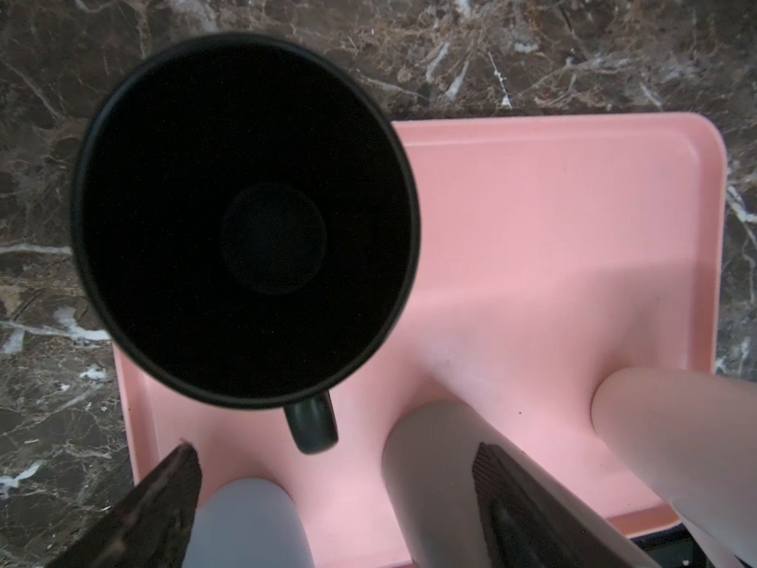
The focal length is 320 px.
<question>how far do I still have to push forward to be even with the black mug at pixel [244, 214]
Tell me briefly.</question>
<answer>Close to 11.1 centimetres.</answer>
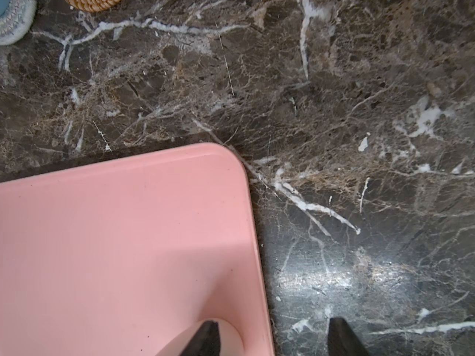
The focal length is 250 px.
<question>how far do I still have to push forward to be even with the pink tray at pixel [108, 252]
Tell me briefly.</question>
<answer>Close to 14.6 centimetres.</answer>
